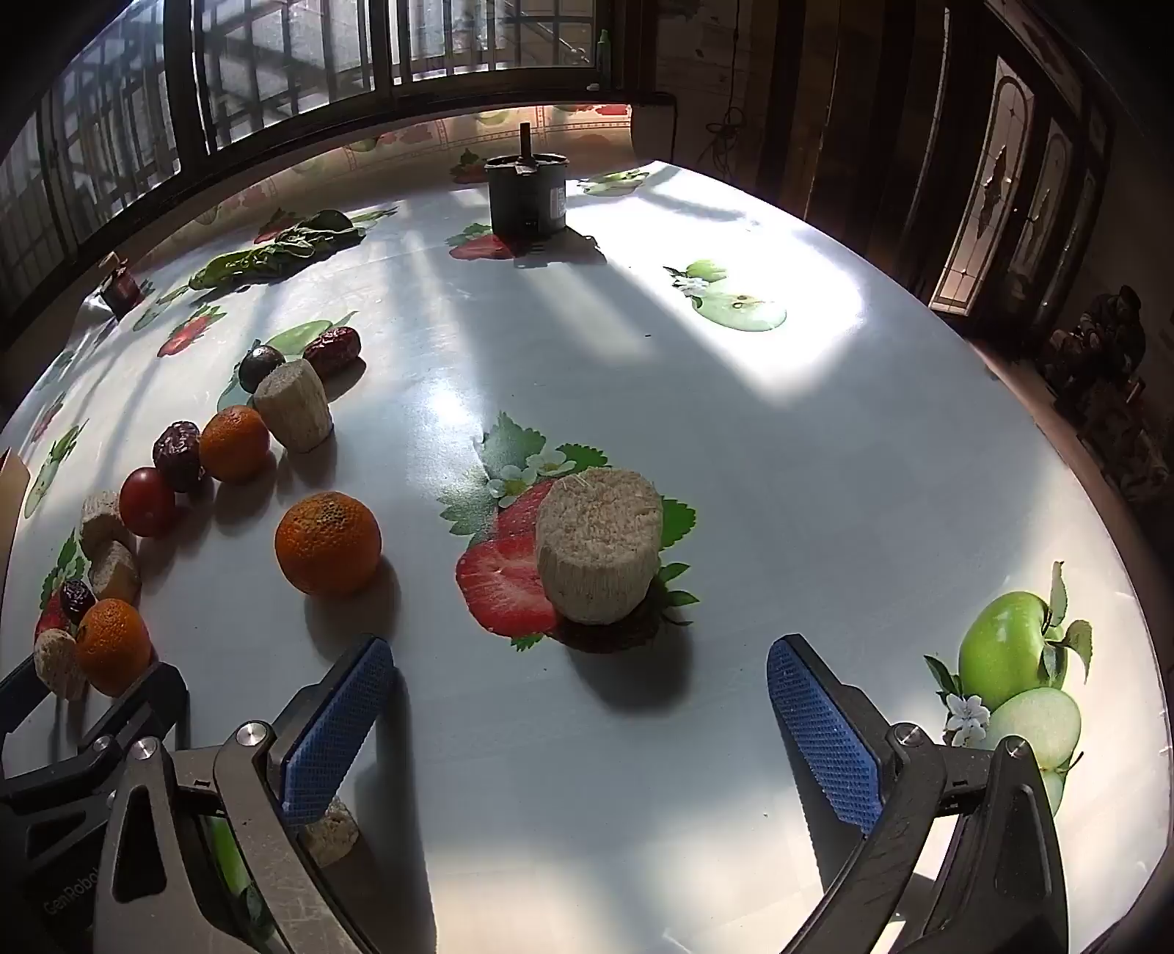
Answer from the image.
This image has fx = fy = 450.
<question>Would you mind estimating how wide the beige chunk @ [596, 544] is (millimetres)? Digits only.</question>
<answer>28</answer>
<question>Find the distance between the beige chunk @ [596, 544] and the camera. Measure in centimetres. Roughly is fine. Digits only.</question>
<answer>10</answer>
